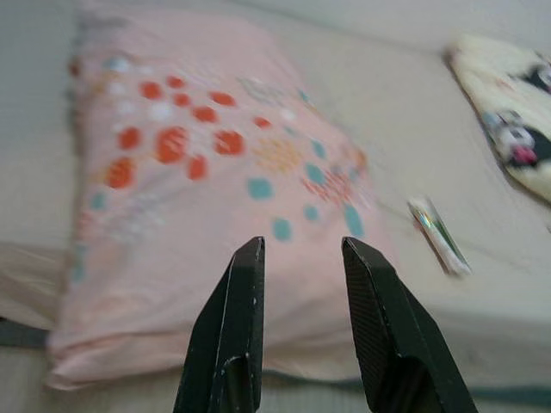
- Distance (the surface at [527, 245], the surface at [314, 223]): 49.0 centimeters
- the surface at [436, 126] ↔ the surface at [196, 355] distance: 87.1 centimeters
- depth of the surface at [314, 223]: 37.2 centimeters
